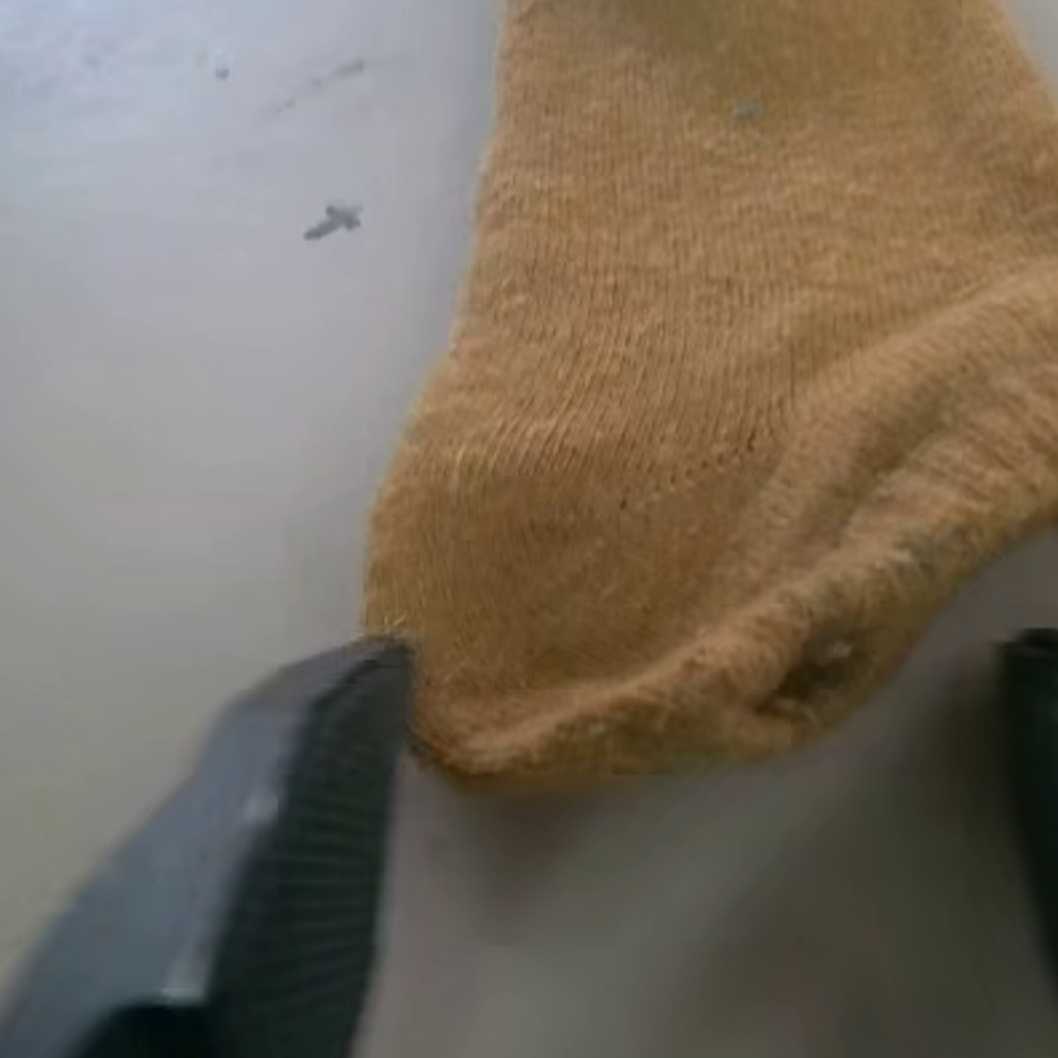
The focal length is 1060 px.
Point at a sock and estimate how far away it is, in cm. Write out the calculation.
Location: (818, 327)
Edge pixels: (375, 509), (1050, 98)
Size in pixels = √((1050 - 375)² + (509 - 98)²) = 790 px
True size ≈ 9.2 cm
Distance from the camera = focal length × true size / size in pixels = 1060 × 9.2 / 790 = 12.3 cm
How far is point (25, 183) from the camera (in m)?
0.17
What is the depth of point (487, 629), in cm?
10.4
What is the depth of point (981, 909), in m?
0.09
